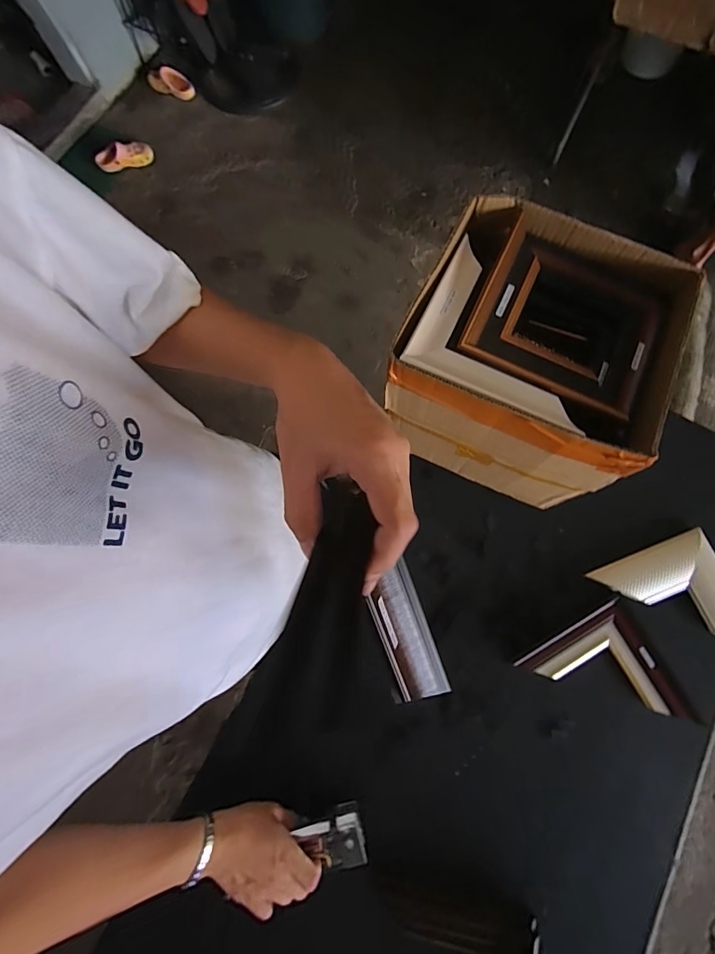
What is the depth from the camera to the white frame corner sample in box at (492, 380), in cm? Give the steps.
Opposite edges: (464, 235), (580, 435)
Actual size across the view ≈ 25.1 cm
Apparent size = √((580 − 464)² + (435 − 235)²) = 231 px
Focal length ≈ 420 px
Distance from the camera = focal length × actual size / apparent size = 420 × 25.1 / 231 = 45.6 cm
